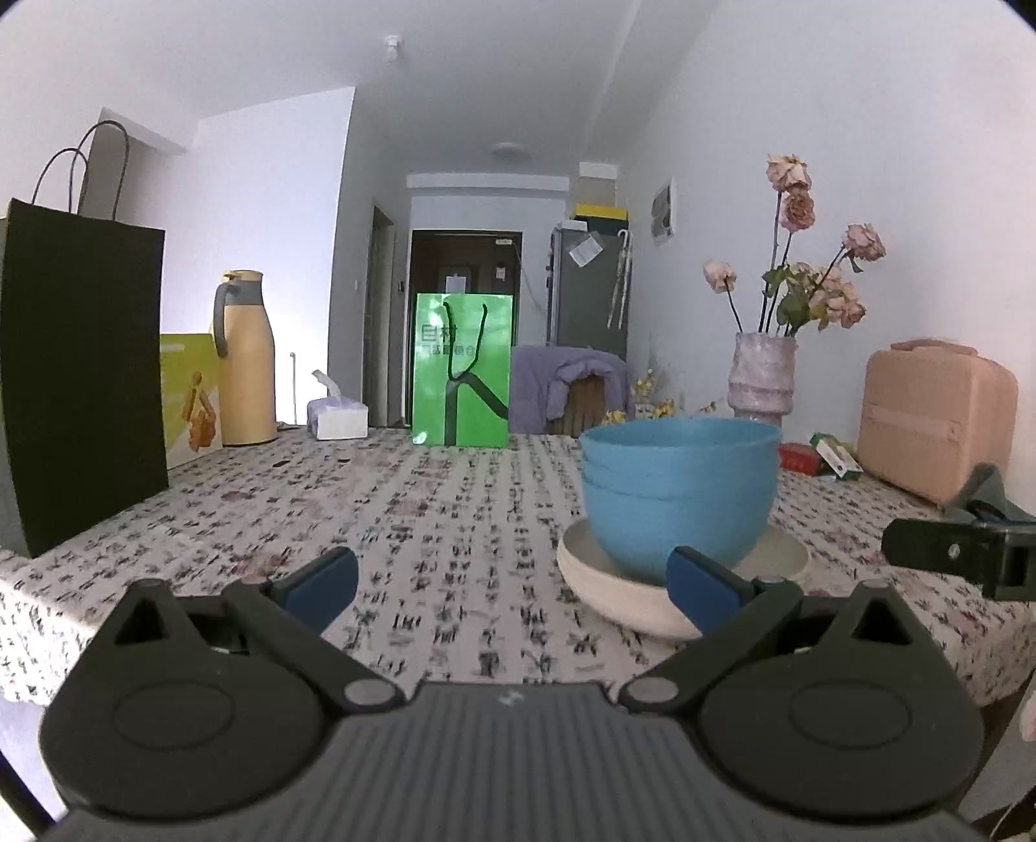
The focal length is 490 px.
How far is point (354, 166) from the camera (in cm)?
311.5
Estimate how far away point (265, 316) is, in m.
0.833
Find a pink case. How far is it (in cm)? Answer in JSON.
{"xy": [908, 425], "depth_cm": 63.4}
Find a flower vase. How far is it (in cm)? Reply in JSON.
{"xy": [761, 381], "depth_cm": 86.0}
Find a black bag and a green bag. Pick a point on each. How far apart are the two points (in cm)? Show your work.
Black bag: at (98, 366), depth ≈ 38.8 cm
Green bag: at (461, 334), depth ≈ 88.6 cm
Offset in the image plane ≈ 38.2 cm
Depth offset = 88.6 - 38.8 = 49.8 cm
Straight-line distance = √(offset in the image plane² + depth offset²) = √(38.2² + 49.8²) = 62.8 cm
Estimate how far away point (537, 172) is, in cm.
457.2
